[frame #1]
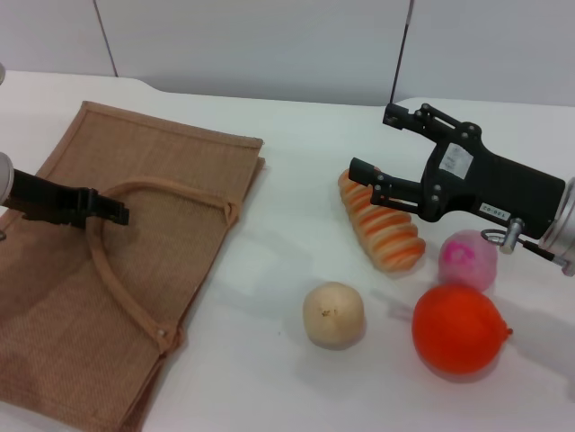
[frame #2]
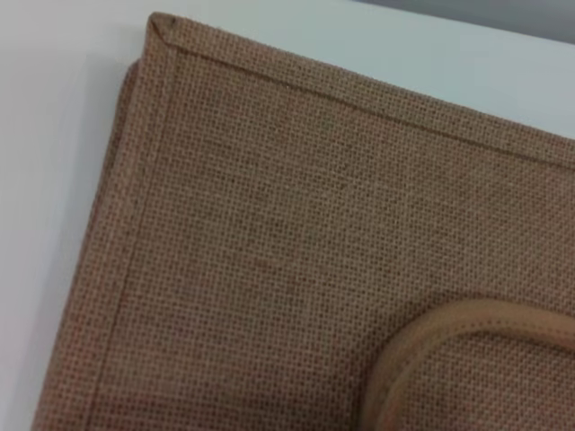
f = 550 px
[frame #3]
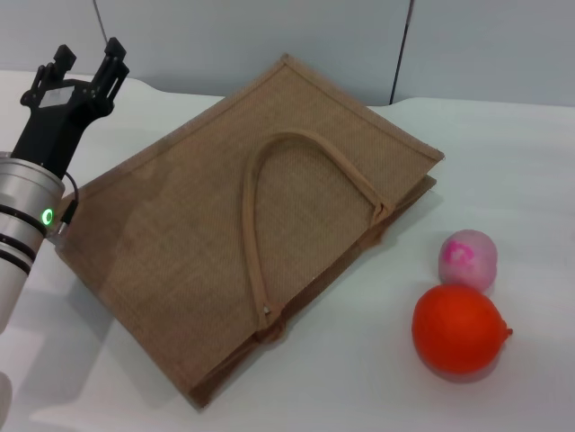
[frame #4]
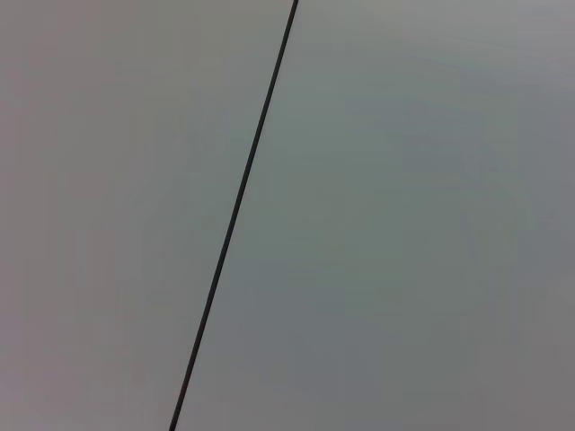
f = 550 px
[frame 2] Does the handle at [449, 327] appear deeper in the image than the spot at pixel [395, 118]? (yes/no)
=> no
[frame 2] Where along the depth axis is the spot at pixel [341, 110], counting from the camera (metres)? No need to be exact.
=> The camera is 0.28 metres from the spot at pixel [341, 110].
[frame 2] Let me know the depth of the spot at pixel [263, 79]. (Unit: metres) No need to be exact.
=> Somewhere near 0.27 metres.
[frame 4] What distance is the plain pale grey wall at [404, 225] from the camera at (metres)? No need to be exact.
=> Roughly 0.35 metres from the viewpoint.
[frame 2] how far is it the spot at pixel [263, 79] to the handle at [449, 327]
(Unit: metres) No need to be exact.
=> About 0.15 metres, straight-line.
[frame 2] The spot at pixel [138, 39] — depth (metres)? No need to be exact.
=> Around 0.27 metres.
